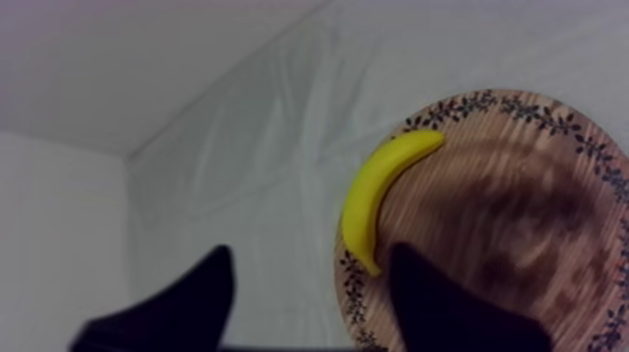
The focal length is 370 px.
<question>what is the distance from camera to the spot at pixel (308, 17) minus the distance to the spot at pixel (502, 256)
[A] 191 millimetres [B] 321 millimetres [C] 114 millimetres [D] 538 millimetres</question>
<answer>A</answer>
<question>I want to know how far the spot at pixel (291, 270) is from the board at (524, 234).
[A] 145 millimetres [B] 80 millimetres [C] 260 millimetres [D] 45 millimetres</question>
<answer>C</answer>
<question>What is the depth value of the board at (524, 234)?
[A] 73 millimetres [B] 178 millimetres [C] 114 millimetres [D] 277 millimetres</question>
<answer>D</answer>
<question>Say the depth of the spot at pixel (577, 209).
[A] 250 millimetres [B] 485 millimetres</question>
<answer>A</answer>
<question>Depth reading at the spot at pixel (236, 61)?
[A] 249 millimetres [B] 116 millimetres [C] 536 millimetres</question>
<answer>C</answer>
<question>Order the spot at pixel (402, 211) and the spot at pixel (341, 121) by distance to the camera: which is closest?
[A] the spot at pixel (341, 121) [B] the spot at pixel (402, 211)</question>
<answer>B</answer>
